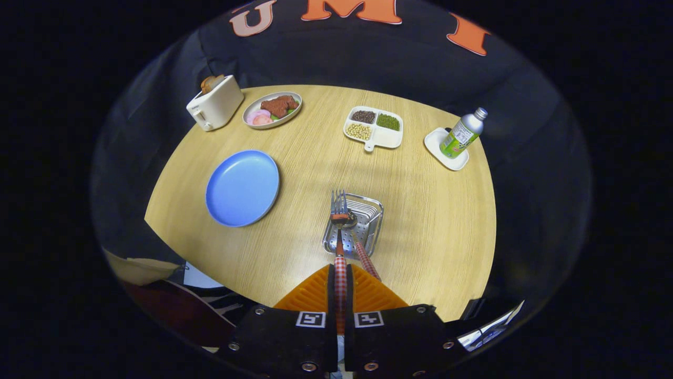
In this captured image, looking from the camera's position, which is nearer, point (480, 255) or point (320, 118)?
point (480, 255)

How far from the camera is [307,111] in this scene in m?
0.455

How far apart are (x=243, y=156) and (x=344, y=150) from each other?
25.2 cm

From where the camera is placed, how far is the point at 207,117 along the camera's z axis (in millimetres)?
361

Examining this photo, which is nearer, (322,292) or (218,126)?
(322,292)

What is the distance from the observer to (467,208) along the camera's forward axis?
0.346 meters

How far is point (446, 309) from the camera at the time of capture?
0.835 feet

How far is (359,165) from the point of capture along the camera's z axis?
384 mm

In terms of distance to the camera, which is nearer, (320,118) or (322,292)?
(322,292)

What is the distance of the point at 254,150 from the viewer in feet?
1.196

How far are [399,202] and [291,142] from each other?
0.311 metres

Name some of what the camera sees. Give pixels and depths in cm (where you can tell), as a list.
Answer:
- fork (338, 211)
- spoon (360, 247)
- blue plate (242, 187): 35.5 cm
- wire holder (368, 221)

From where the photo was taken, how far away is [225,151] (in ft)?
1.317

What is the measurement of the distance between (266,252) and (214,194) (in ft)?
0.697

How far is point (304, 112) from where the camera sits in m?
0.453

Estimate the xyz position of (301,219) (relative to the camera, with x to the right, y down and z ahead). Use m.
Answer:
(-0.080, 0.052, 0.337)

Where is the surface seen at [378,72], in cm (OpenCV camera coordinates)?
(13.8, -52.9, 46.7)

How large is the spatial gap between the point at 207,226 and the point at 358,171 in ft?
1.324
